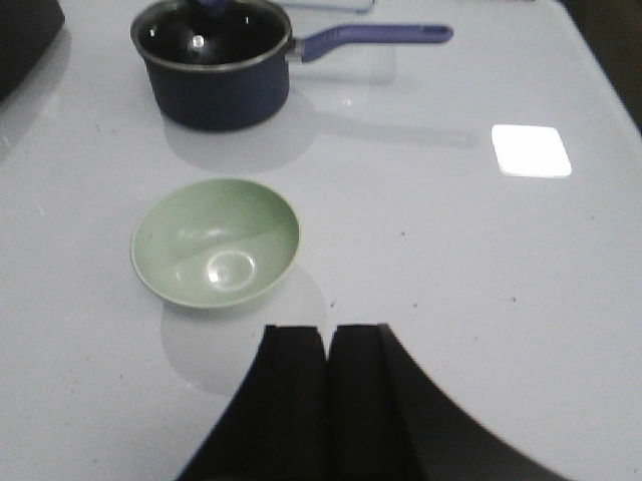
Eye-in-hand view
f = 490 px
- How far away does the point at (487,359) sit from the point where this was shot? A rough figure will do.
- About 40 centimeters
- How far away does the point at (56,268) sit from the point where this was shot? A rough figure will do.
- About 44 centimeters
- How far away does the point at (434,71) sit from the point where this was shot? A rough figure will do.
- About 65 centimeters
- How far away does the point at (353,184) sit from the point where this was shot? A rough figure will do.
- About 52 centimeters
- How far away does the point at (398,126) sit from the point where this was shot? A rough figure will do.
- About 58 centimeters
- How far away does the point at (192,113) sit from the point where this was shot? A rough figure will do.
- About 54 centimeters
